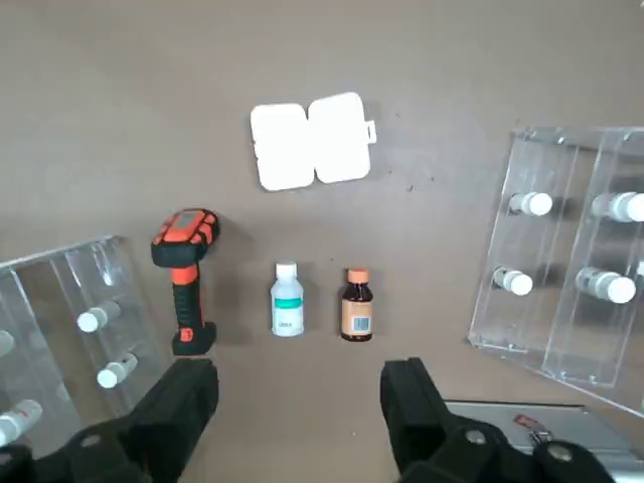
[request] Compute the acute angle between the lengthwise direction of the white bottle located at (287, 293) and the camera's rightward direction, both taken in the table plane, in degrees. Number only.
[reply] 89
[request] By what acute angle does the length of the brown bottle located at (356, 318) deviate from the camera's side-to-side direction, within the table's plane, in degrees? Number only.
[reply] 88
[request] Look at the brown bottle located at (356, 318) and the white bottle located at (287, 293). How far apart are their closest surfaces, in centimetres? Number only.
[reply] 5.3
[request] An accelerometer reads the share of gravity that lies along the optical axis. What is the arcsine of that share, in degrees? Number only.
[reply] 82
